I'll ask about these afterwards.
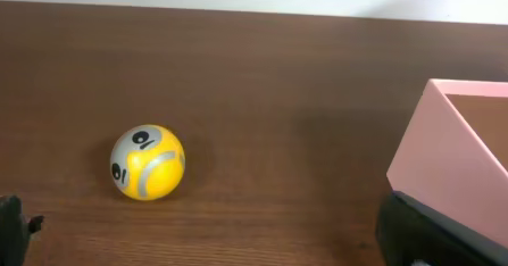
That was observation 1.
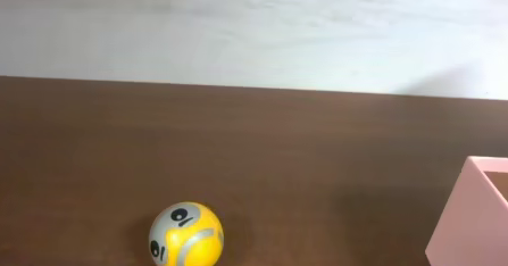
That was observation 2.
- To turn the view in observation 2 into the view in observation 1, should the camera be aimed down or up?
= down
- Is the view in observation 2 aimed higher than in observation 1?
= yes
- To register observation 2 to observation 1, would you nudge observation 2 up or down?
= up
